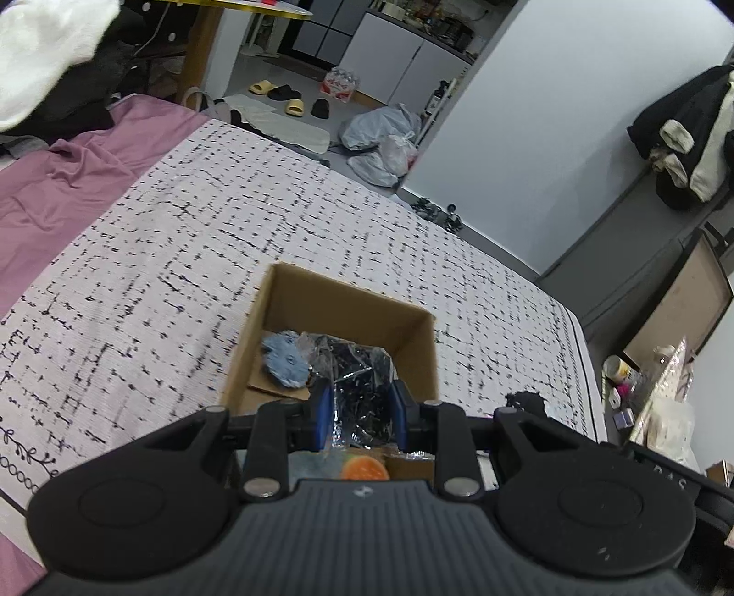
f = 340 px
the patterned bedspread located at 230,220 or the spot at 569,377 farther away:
the spot at 569,377
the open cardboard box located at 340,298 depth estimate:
30.6 cm
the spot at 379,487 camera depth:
6.0 cm
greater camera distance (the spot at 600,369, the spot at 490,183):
the spot at 490,183
